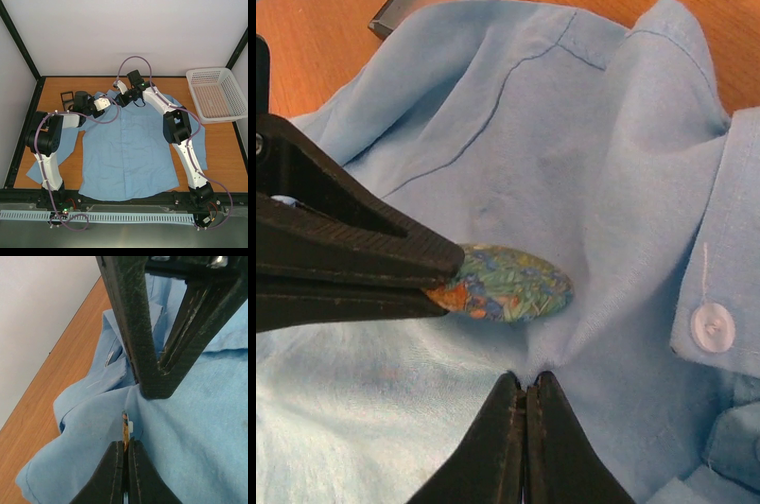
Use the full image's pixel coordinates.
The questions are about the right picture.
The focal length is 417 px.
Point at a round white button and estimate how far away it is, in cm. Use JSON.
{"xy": [711, 327], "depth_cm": 9.7}
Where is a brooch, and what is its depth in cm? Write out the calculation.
Pixel: (512, 284)
Opposite edges: (452, 278), (572, 293)
Size in pixels = √((572 − 452)² + (293 − 278)²) = 121 px
True size ≈ 2.9 cm
Distance = focal length × true size ÷ size in pixels = 417 × 2.9 ÷ 121 = 10.0 cm
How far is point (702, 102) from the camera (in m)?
0.133
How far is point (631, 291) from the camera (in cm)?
9.7
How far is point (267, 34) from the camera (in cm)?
35.8
